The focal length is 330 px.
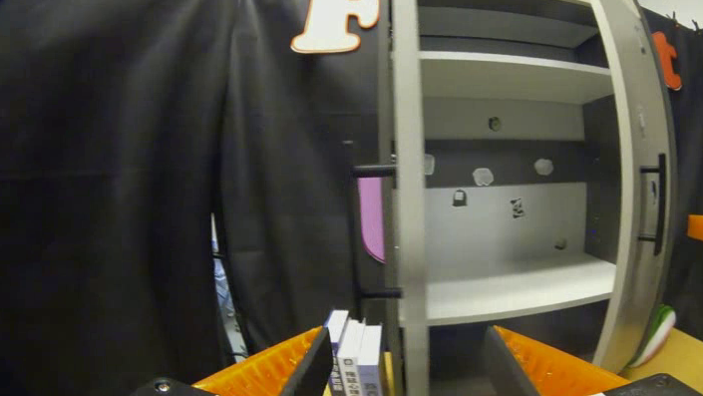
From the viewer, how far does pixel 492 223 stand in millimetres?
639

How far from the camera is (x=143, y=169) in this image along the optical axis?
47.7 cm

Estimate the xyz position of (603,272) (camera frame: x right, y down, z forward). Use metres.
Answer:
(0.505, 0.180, 0.485)

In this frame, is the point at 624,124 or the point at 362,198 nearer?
the point at 624,124

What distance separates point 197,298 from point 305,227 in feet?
1.058

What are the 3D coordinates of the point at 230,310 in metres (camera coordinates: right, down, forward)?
(-0.338, 0.340, 0.776)

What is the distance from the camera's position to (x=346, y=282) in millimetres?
780

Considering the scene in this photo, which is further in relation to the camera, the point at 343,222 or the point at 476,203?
the point at 343,222

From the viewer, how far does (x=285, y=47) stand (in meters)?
0.715

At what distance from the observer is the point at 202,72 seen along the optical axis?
24.27 inches

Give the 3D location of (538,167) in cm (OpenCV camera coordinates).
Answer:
(41.0, -7.8, 61.3)

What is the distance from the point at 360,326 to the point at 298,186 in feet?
1.269

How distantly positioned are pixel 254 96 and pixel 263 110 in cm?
4.8

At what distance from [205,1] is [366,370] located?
910 millimetres

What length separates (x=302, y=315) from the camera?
2.573 feet

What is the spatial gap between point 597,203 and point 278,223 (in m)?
0.752

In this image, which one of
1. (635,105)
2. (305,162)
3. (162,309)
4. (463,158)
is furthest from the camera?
(305,162)

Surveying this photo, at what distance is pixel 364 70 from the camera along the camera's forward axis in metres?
0.700

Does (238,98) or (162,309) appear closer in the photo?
(162,309)

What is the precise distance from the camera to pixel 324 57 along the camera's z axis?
2.322 ft

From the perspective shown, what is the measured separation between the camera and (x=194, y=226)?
62.9 centimetres

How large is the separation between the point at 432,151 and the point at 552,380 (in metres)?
0.610

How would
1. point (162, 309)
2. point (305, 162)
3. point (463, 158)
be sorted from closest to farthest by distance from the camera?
1. point (162, 309)
2. point (463, 158)
3. point (305, 162)
